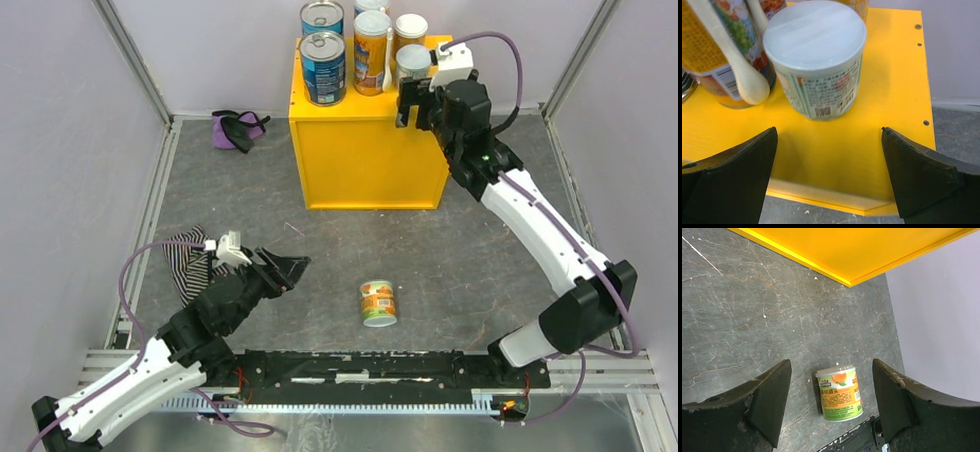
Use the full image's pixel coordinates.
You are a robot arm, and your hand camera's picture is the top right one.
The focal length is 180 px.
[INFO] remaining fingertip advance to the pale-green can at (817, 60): 0.7 centimeters.
